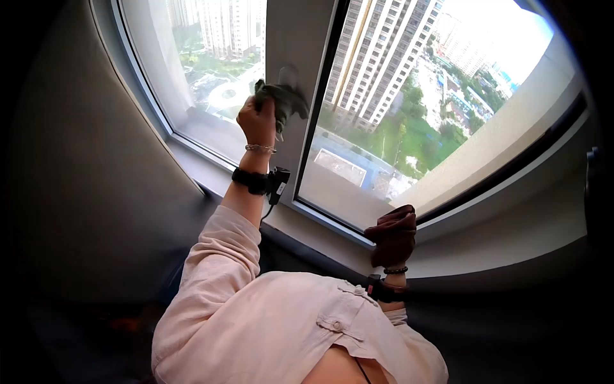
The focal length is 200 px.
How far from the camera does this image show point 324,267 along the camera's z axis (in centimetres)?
108.1

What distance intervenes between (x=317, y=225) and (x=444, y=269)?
54.0cm

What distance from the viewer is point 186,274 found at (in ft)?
0.83

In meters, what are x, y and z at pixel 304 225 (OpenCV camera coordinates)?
(0.013, 0.111, 0.840)

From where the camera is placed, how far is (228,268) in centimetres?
24.1

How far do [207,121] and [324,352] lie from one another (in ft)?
3.93

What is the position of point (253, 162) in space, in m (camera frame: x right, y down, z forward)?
(-0.079, -0.060, 0.314)

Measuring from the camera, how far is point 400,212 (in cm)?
41.7

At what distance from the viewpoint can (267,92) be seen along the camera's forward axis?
0.29 meters

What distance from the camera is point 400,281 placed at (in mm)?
361

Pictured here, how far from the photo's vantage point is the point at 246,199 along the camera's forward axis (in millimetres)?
314

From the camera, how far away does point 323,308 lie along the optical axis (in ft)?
0.75

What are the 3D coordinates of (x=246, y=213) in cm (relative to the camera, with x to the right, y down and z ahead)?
(-9.1, 2.5, 31.8)

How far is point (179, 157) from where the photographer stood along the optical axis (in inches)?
34.34
